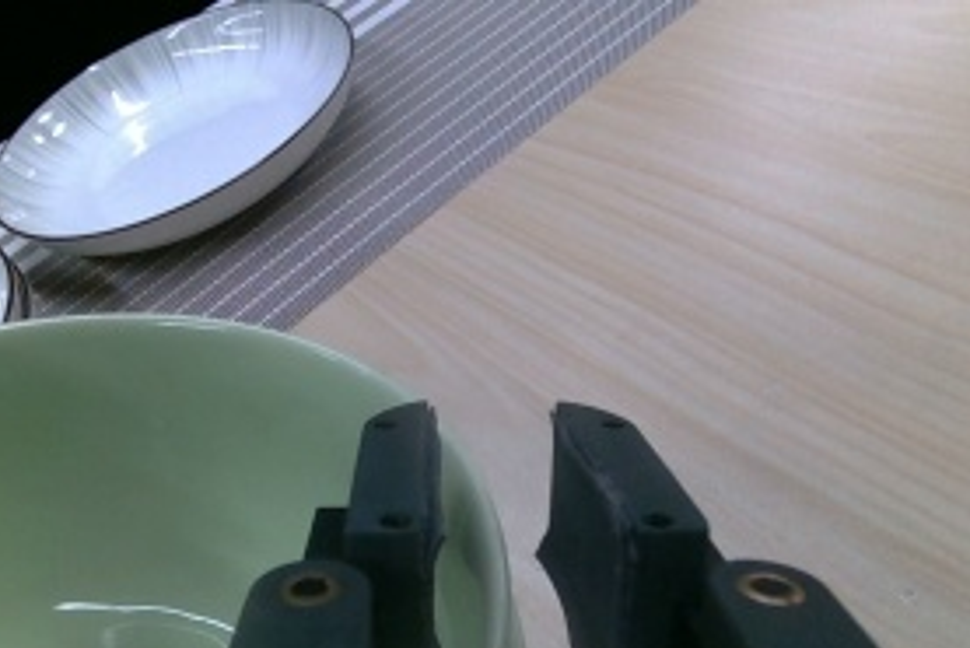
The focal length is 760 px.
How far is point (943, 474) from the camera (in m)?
0.180
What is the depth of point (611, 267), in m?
0.252
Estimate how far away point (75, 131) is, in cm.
39.3
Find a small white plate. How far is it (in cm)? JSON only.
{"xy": [173, 134], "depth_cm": 39.8}
